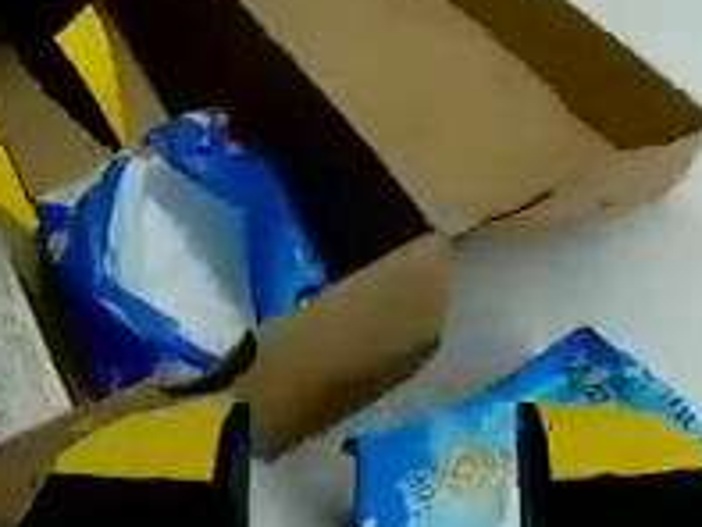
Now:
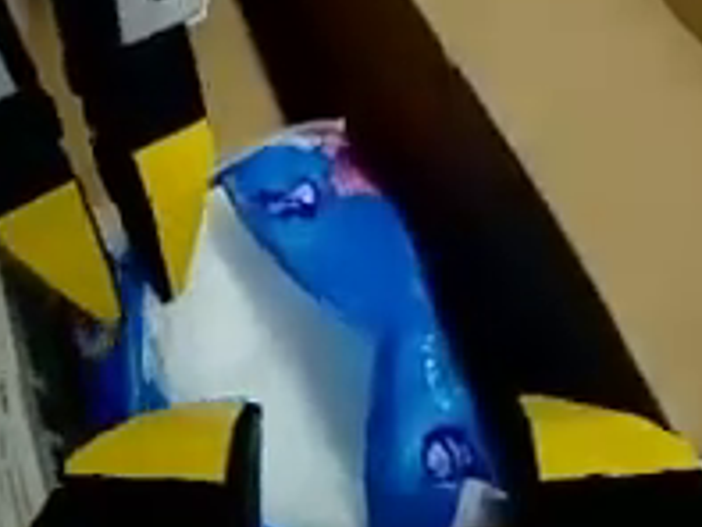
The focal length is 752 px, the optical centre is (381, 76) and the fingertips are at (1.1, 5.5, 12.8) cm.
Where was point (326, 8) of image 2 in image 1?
[204, 42]
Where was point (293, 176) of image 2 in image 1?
[195, 141]
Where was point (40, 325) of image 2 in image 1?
[22, 263]
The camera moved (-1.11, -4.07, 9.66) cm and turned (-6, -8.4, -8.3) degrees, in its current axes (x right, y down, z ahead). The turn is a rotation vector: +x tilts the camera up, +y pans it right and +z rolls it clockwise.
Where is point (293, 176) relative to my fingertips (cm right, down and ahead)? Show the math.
Match in image 1: (195, 141)
Lens distortion: small
With the camera's turn undone = (195, 141) rotated by (6, 8.4, 8.3) degrees = (307, 43)
Shift in y = 43 - 176 = -133 px
Pixels from centre = 43 - 76 = -33 px
Depth = (focal length * move down - pixels from centre * move ahead) / shift = (752 * (-4.07) - (-33) * 9.66) / (-133) = (-3060.64 - (-318.78)) / (-133) = -2741.86 / (-133) = 20.6 cm
Right of the camera = (x - centre x) * depth / focal length = (293 - 381) * 20.6 / 752 = -2.4 cm
Down from the camera = (y - centre y) * depth / focal length = (176 - 76) * 20.6 / 752 = 2.7 cm
Offset = (right, down, depth) - fingertips = (-2.4, 2.7, 20.6) - (1.1, 5.5, 12.8) = (-3.5, -2.8, 7.8) cm
Would closing now pinch that exact spot? no
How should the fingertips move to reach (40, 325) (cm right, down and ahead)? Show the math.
Match in image 1: (22, 263)
Lens distortion: noticeable, but triangulation still works here
With the camera's turn undone = (22, 263) rotated by (6, 8.4, 8.3) degrees = (138, 131)
Shift in y = 131 - 325 = -194 px
Pixels from centre = 131 - 76 = 55 px
Depth = (focal length * move down - pixels from centre * move ahead) / shift = (752 * (-4.07) - 55 * 9.66) / (-194) = (-3060.64 - 531.3) / (-194) = -3591.94 / (-194) = 18.5 cm
Right of the camera ~ -9.4 cm
Down from the camera ~ 6.9 cm
Offset = (right, down, depth) - fingertips = (-9.4, 6.9, 18.5) - (1.1, 5.5, 12.8) = (-10.5, 1.4, 5.7) cm
Would closing now pinch that exact spot? no
